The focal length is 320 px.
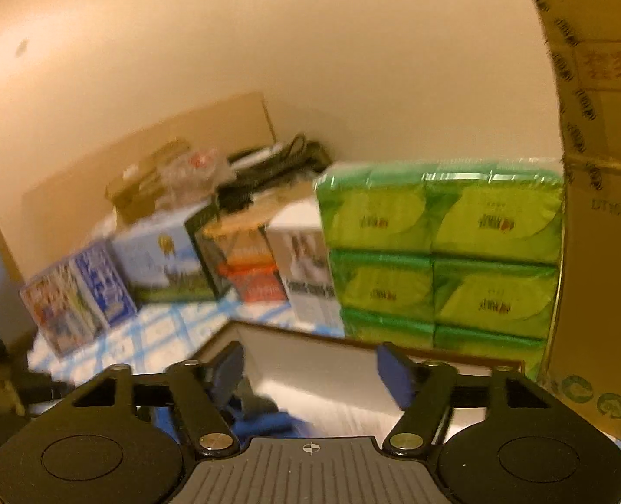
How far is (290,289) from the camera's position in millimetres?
527

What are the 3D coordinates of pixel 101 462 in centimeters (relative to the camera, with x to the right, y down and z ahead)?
(-3.9, 3.8, 4.1)

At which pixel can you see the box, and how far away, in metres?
(333, 356), 0.327 metres

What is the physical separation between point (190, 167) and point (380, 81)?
747mm

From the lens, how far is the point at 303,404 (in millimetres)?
385

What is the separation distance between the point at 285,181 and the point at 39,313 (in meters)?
0.946

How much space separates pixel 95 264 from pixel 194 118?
1.031 metres

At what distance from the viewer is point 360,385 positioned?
12.94 inches

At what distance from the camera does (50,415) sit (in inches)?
1.96

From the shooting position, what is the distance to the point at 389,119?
3.269ft

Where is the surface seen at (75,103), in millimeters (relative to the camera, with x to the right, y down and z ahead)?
(-1138, -743, 1150)

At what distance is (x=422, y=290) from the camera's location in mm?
334

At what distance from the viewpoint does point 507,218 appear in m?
0.248

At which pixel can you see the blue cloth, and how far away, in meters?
(264, 423), 0.287 meters

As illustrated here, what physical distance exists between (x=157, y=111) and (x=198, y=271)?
1147mm

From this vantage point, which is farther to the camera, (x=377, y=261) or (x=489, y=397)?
(x=377, y=261)

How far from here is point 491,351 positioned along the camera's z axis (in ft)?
0.998

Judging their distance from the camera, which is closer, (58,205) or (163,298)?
(163,298)

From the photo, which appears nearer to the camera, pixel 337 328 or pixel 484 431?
pixel 484 431
